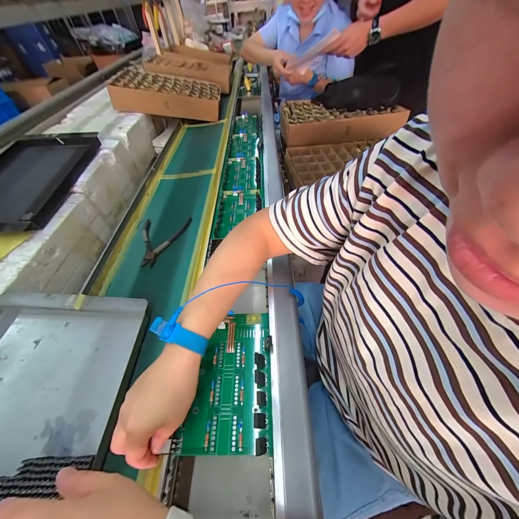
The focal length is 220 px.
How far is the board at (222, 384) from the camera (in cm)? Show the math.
Opposite edges: (230, 313), (230, 455)
True span across the view: about 19.9 cm
Span in pixels = 455 - 313 = 142 px
Depth = focal length * true span / span in pixels = 220 * 19.9 / 142 = 30.8 cm
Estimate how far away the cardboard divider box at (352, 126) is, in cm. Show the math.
Opposite edges: (280, 123), (409, 116)
True span across the view: about 46.9 cm
Span in pixels = sqrt((409 - 280)^2 + (123 - 116)^2) = 129 px
Depth = focal length * true span / span in pixels = 220 * 46.9 / 129 = 80.0 cm
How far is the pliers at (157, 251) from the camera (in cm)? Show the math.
Opposite edges: (189, 217), (144, 266)
True span across the view: about 15.2 cm
Span in pixels = sqrt((189 - 144)^2 + (266 - 217)^2) = 67 px
Depth = focal length * true span / span in pixels = 220 * 15.2 / 67 = 49.9 cm
